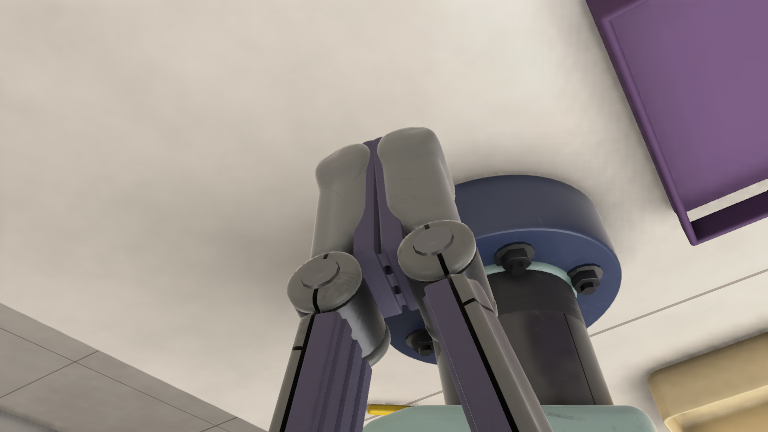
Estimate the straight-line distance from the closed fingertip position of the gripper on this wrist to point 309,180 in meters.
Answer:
0.31

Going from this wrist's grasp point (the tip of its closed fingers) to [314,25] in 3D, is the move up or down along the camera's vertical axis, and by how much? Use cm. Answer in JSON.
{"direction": "up", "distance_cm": 9.4}

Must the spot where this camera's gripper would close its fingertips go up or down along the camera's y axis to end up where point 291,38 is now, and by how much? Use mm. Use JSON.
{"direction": "up", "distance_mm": 89}

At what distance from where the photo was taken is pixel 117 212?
1.418 ft

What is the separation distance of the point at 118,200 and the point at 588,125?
289 millimetres

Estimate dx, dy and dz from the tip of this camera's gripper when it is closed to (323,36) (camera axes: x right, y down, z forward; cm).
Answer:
(-3.1, -9.0, 22.4)

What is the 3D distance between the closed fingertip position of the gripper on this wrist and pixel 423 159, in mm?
12

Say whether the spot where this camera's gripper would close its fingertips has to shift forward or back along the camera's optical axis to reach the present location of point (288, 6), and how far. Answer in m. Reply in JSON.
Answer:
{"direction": "forward", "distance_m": 0.209}

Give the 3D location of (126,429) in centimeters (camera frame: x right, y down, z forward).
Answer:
(-86.7, 71.9, 235.5)

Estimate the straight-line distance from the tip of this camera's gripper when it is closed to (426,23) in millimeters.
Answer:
247

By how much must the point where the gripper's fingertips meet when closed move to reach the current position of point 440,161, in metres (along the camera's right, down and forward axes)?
(0.010, -0.010, 0.000)

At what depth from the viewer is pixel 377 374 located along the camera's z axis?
632 mm

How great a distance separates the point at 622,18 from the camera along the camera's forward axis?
0.36m

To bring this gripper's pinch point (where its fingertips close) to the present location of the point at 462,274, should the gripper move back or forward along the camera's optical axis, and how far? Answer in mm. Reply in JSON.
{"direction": "back", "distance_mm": 32}

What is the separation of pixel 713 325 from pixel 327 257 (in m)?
0.62

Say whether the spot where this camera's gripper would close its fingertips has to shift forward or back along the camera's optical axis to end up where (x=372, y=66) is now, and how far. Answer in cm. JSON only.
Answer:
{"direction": "forward", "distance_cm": 24.2}

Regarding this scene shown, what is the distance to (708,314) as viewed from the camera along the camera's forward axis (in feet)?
2.04

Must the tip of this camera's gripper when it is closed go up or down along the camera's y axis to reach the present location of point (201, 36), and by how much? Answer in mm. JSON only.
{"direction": "up", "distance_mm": 88}

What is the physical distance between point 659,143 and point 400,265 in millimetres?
373

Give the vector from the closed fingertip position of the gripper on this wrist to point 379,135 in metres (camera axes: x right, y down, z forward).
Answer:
(-0.003, -0.047, 0.280)
